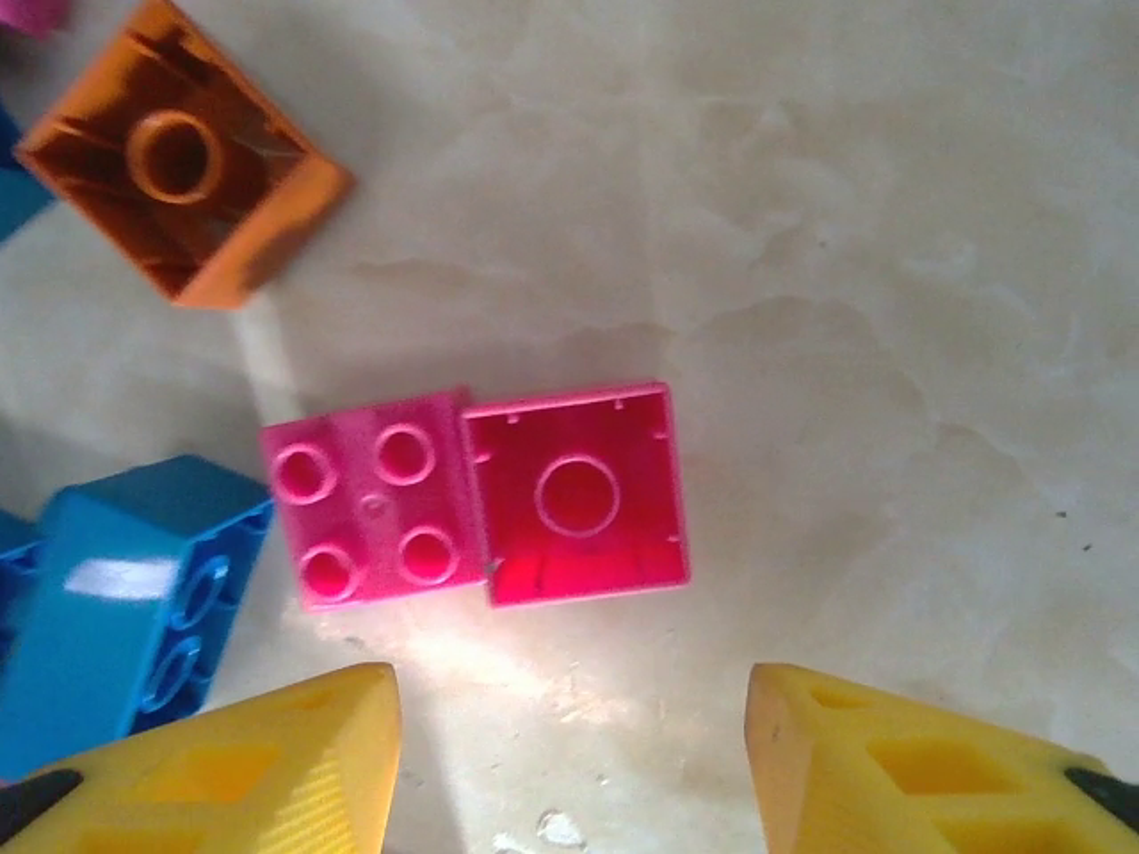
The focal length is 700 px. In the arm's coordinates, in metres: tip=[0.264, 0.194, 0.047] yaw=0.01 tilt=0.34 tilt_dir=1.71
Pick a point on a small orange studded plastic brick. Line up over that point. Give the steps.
Small orange studded plastic brick: pixel (164, 143)
Going straight down, the gripper lands at: (582, 597)
Error right in the picture ≈ -0.061 m
Error up in the picture ≈ 0.078 m
Picture right, in the arm's axes = (cos(yaw), sin(yaw)) = (cos(0.01), sin(0.01)) = (1.000, 0.010)
Picture up, in the arm's axes = (-sin(yaw), cos(yaw)) = (-0.010, 1.000)
Move = error right × picture right + error up × picture up = -0.061 × (1.000, 0.010) + 0.078 × (-0.010, 1.000) = (-0.062, 0.077) m
Goal = tip + move = (0.264, 0.194) + (-0.062, 0.077) = (0.202, 0.271) m
Length of the move = √((-0.062)² + 0.077²) = 0.099 m
Lined up before the move (within 0.02 m)? 0.099 ≥ 0.02, so no
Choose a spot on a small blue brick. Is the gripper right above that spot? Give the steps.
Small blue brick: pixel (152, 547)
Going straight down, the gripper lands at: (582, 597)
Error right in the picture ≈ -0.062 m
Error up in the picture ≈ 0.019 m
Picture right, in the arm's axes = (cos(yaw), sin(yaw)) = (cos(0.01), sin(0.01)) = (1.000, 0.010)
Picture up, in the arm's axes = (-sin(yaw), cos(yaw)) = (-0.010, 1.000)
Move = error right × picture right + error up × picture up = -0.062 × (1.000, 0.010) + 0.019 × (-0.010, 1.000) = (-0.062, 0.018) m
Goal = tip + move = (0.264, 0.194) + (-0.062, 0.018) = (0.202, 0.212) m
Length of the move = √((-0.062)² + 0.018²) = 0.065 m
Lined up (within 0.02 m)? 0.065 ≥ 0.02, so no
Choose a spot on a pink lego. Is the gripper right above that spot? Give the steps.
Pink lego: pixel (369, 481)
Going straight down, the gripper lands at: (582, 597)
Error right in the picture ≈ -0.033 m
Error up in the picture ≈ 0.026 m
Picture right, in the arm's axes = (cos(yaw), sin(yaw)) = (cos(0.01), sin(0.01)) = (1.000, 0.010)
Picture up, in the arm's axes = (-sin(yaw), cos(yaw)) = (-0.010, 1.000)
Move = error right × picture right + error up × picture up = -0.033 × (1.000, 0.010) + 0.026 × (-0.010, 1.000) = (-0.033, 0.026) m
Goal = tip + move = (0.264, 0.194) + (-0.033, 0.026) = (0.231, 0.220) m
Length of the move = √((-0.033)² + 0.026²) = 0.042 m
Lined up (within 0.02 m)? 0.042 ≥ 0.02, so no
